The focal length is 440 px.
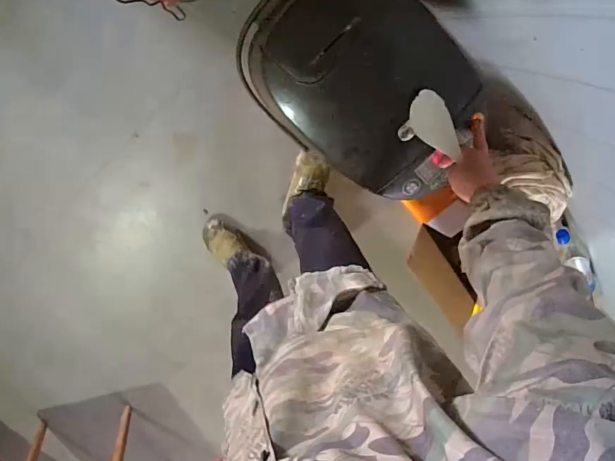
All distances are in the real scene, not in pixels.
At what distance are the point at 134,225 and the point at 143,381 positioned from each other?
18.87 inches

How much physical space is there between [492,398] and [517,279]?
0.141 meters

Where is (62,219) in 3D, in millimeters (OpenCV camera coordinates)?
(-625, -34, 987)

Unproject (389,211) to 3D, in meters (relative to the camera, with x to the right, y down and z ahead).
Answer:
(0.229, -0.053, 1.207)

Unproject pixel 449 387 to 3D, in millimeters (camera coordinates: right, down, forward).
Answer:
(159, 175, 448)

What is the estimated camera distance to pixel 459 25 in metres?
0.675

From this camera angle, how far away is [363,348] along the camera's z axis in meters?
0.462

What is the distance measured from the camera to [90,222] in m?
1.015

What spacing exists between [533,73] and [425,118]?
204 mm

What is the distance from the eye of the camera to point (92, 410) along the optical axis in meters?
1.430

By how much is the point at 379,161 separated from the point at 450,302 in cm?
40.2

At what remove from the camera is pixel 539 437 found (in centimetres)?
20.0

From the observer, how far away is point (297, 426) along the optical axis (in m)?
0.358

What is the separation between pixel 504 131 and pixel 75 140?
970 millimetres

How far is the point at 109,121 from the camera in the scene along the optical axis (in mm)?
976

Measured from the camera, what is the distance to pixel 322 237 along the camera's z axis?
2.831 ft

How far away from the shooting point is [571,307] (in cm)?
27.2
